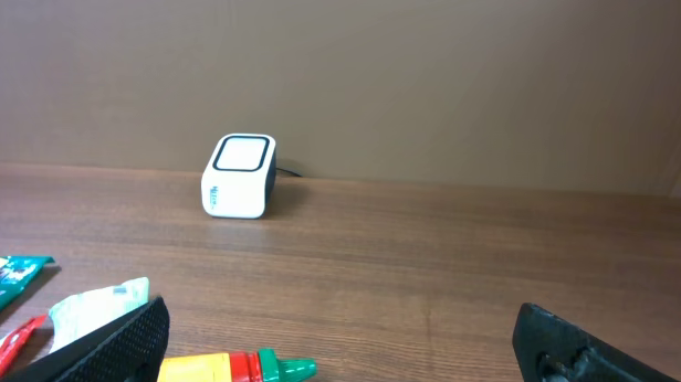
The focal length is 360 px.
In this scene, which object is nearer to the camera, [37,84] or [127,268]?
[127,268]

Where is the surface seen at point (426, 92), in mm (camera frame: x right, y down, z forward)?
(134, -154, 558)

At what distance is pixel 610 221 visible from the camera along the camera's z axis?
52.2 cm

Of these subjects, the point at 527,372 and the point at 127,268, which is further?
the point at 127,268

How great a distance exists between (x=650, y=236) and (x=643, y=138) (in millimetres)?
173

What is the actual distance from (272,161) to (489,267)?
0.323m

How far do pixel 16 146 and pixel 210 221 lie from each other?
1.547 ft

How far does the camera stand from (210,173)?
495 millimetres

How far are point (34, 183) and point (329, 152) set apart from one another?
49.5 centimetres

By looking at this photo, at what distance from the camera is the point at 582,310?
1.167ft

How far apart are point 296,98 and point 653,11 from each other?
51.7 cm

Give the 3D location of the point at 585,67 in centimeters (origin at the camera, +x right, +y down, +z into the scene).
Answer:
(36.2, -18.2, 52.2)

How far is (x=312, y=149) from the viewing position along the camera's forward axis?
2.024 feet

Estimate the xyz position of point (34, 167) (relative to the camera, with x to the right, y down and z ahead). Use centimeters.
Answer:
(-56.3, -4.4, 65.5)

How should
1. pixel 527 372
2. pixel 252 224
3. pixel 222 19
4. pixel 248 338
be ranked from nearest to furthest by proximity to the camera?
1. pixel 527 372
2. pixel 248 338
3. pixel 252 224
4. pixel 222 19

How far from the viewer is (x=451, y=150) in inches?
23.51

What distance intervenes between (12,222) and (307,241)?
15.95 inches

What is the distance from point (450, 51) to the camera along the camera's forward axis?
1.734 ft

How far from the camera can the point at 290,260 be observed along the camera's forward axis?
16.63 inches

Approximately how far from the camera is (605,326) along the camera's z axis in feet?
1.110

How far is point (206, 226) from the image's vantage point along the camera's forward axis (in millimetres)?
485

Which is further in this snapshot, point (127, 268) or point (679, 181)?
point (679, 181)

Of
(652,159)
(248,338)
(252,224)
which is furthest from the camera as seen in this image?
(652,159)
